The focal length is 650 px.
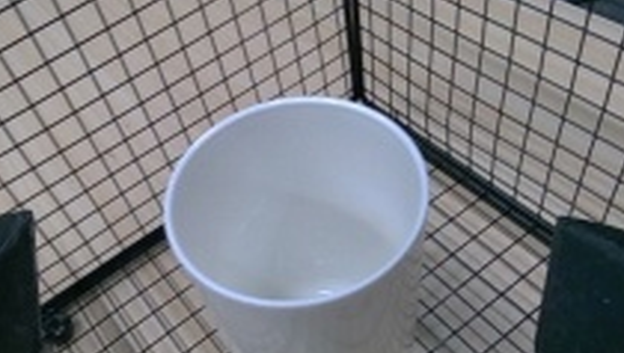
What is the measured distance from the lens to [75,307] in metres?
0.288

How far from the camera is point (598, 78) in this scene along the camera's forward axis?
0.348 meters

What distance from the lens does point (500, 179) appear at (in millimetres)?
312

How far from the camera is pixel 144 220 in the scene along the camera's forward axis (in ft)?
1.056

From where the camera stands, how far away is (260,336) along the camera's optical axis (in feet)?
0.564

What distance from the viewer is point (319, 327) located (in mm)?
165

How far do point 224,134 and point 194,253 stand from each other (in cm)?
3.8

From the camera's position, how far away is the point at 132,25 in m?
0.438

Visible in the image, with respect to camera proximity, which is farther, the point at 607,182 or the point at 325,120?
the point at 607,182

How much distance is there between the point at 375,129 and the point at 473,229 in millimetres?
121

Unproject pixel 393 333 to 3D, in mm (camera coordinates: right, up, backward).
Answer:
(23, -46, -190)

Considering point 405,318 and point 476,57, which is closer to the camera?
point 405,318

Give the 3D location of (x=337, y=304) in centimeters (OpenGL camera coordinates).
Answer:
(0.6, -3.1, -15.7)

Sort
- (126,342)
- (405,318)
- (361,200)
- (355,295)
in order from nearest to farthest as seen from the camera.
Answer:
1. (355,295)
2. (405,318)
3. (361,200)
4. (126,342)

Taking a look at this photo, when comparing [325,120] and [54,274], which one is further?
[54,274]

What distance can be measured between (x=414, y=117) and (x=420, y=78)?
31 millimetres

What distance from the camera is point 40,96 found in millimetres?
399

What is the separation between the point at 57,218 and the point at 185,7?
0.610 feet

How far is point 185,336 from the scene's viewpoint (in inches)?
10.82

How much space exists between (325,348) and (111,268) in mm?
157

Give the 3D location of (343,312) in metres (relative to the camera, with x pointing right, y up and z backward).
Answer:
(0.007, -0.034, -0.162)

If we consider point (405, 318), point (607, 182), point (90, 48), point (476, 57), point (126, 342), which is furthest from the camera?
point (90, 48)
